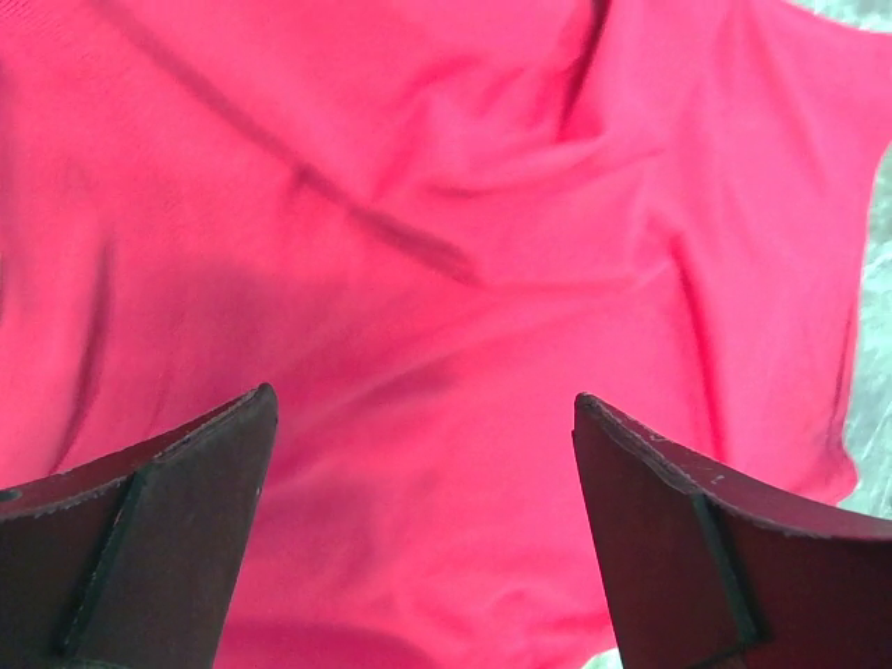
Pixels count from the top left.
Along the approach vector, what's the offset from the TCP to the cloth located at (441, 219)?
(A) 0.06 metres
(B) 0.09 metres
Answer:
B
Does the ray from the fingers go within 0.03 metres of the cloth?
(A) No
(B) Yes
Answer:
B
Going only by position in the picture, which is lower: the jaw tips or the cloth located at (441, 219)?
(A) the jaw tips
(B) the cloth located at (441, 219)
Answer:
A
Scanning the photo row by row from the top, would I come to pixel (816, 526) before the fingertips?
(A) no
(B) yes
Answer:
A
